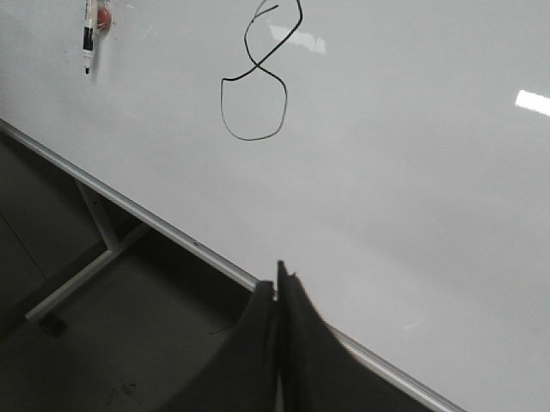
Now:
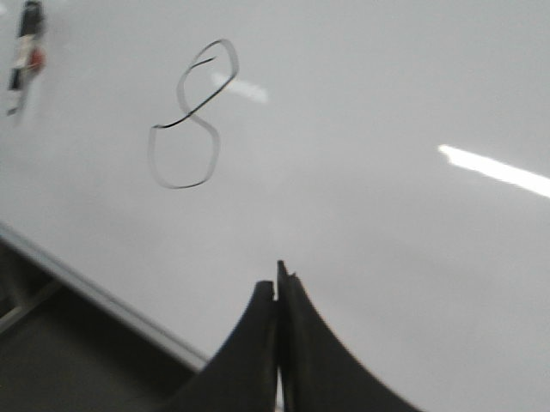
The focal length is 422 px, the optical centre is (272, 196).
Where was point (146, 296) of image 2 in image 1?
[224, 245]
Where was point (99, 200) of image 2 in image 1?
[174, 155]
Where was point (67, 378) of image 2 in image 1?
[155, 313]
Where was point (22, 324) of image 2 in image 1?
[113, 265]
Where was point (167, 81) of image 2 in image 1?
[232, 31]
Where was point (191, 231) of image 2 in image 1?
[263, 183]
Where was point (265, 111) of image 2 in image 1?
[335, 56]
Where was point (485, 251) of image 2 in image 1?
out of view
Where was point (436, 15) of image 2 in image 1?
out of view
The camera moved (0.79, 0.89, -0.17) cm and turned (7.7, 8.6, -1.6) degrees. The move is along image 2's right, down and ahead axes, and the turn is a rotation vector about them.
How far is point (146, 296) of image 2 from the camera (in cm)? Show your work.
In image 1: (224, 245)
Lens distortion: small
With the camera's turn undone = (224, 245) rotated by (-7.7, -8.6, 1.6) degrees = (154, 304)
Shift in x = 154 − 146 = 8 px, too small to triangulate
Estimated depth ≈ 49.1 cm
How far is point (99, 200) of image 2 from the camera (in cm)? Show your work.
In image 1: (174, 155)
Lens distortion: small
With the camera's turn undone = (174, 155) rotated by (-7.7, -8.6, 1.6) degrees = (105, 208)
Shift in y = 208 − 200 = 8 px, too small to triangulate
Estimated depth ≈ 51.6 cm
